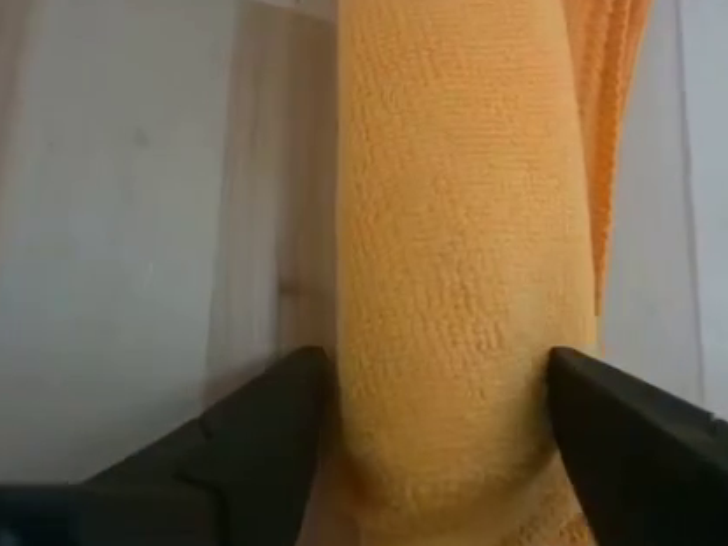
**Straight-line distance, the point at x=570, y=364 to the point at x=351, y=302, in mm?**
38 mm

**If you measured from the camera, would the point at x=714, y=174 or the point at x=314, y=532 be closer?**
The point at x=314, y=532

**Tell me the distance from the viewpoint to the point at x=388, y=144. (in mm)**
97 mm

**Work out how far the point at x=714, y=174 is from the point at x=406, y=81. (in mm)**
107 mm

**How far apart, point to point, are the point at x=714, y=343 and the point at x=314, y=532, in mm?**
114 mm

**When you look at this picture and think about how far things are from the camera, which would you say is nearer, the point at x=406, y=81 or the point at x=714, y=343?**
The point at x=406, y=81

